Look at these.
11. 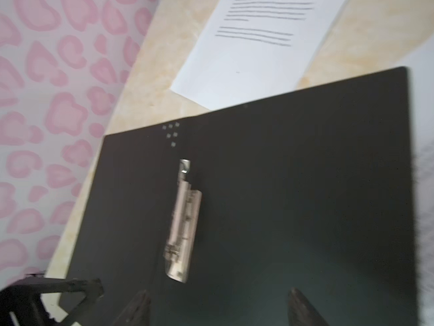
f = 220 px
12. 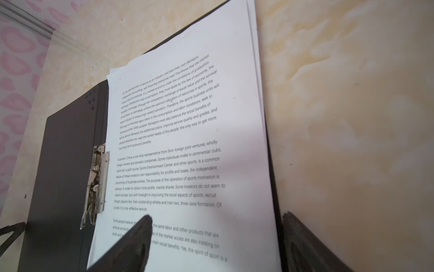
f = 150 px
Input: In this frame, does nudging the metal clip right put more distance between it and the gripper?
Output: no
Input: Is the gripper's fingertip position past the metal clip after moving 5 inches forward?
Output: yes
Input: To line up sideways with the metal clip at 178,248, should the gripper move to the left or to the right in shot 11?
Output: left
